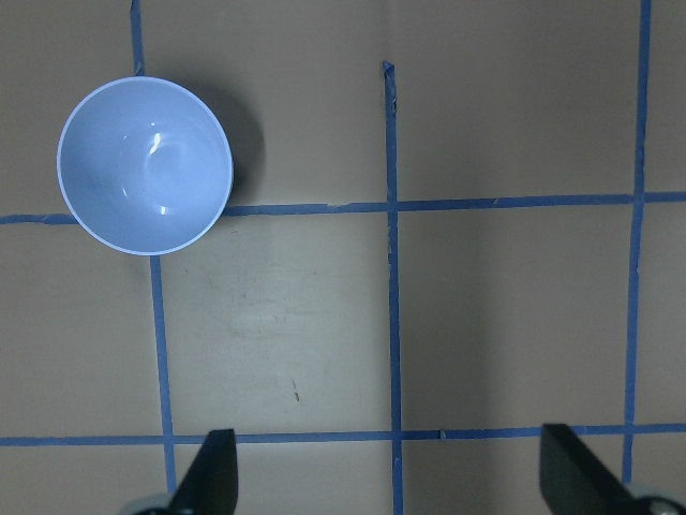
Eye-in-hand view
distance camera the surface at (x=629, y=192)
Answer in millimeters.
486 millimeters

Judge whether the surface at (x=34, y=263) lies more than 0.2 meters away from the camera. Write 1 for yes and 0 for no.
1

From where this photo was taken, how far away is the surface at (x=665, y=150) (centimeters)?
47.6 centimeters

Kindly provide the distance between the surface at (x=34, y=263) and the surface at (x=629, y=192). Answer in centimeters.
59.9 centimeters

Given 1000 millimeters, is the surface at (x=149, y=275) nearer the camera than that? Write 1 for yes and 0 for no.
1

